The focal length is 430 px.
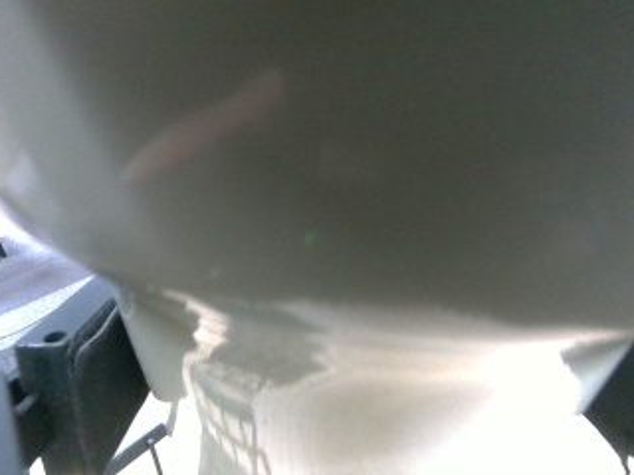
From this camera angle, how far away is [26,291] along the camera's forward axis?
1.705 metres

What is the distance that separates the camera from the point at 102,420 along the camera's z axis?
0.235ft

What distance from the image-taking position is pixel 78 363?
6.5 centimetres

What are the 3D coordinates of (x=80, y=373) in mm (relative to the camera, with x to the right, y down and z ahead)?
(-37, 21, 66)

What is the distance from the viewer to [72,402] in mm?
66

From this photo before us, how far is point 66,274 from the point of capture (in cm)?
182.2

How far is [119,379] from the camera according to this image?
0.076 m

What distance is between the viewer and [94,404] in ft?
0.228

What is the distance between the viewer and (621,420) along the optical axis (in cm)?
7.4

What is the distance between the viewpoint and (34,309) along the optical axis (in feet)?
5.255

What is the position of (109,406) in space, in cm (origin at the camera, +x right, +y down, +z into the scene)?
(-3.6, 2.9, 7.4)
